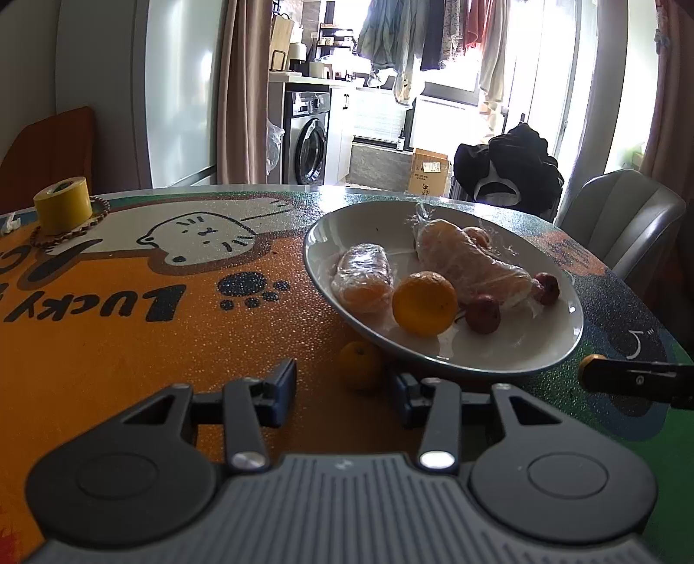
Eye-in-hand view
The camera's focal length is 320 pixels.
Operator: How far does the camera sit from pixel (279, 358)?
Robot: 7.0 inches
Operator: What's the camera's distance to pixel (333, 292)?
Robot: 7.4 inches
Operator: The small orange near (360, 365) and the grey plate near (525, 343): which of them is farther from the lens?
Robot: the grey plate
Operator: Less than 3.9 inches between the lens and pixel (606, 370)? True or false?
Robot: false
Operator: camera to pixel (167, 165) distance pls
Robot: 31.1 inches
